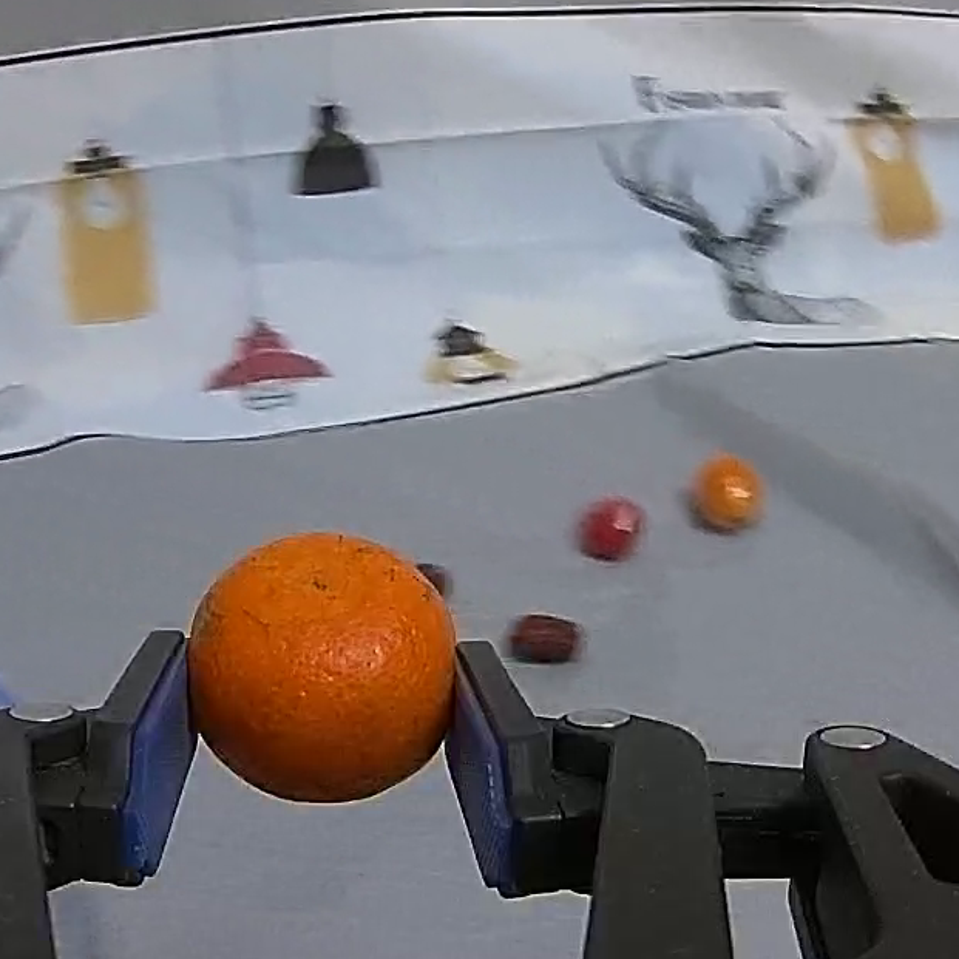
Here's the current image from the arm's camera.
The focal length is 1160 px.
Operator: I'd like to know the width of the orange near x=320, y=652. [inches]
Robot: About 1.2 in across.
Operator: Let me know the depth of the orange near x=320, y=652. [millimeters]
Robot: The orange near x=320, y=652 sits about 125 mm away.
